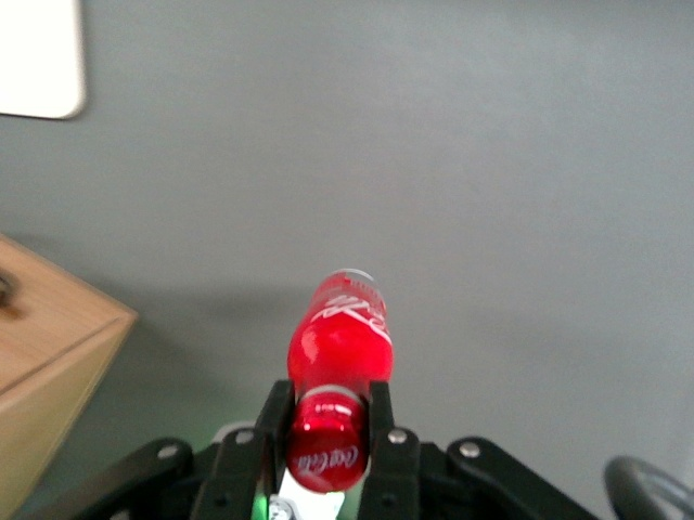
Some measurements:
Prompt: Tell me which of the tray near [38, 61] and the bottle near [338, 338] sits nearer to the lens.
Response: The bottle

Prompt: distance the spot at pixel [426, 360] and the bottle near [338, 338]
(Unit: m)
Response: Approx. 0.497 metres

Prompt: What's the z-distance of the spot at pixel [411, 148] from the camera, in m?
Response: Approx. 0.560 metres

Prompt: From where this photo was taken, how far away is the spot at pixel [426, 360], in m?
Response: Approx. 0.631 metres

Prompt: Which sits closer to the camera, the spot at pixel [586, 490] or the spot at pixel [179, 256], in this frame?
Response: The spot at pixel [179, 256]

